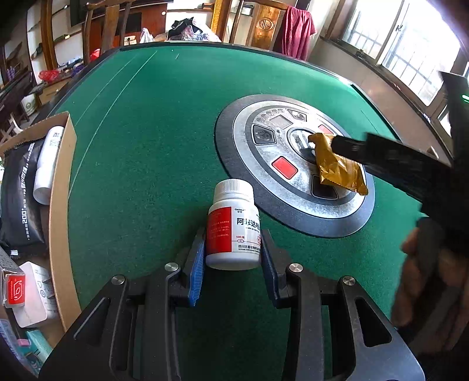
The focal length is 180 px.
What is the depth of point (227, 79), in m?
0.266
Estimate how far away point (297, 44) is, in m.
0.777
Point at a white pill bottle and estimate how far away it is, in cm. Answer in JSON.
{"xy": [232, 225], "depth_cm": 9.8}
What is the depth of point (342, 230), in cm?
15.4
